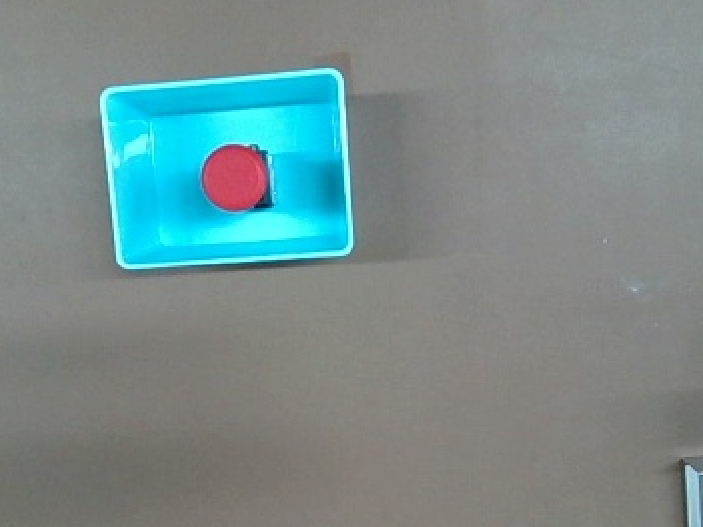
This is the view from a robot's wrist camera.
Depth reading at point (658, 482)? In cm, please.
53.9

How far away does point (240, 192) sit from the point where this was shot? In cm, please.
44.7

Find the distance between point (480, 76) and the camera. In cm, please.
51.8

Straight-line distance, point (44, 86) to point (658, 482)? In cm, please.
50.2

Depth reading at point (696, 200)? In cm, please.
52.3

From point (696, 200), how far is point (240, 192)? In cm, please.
30.0

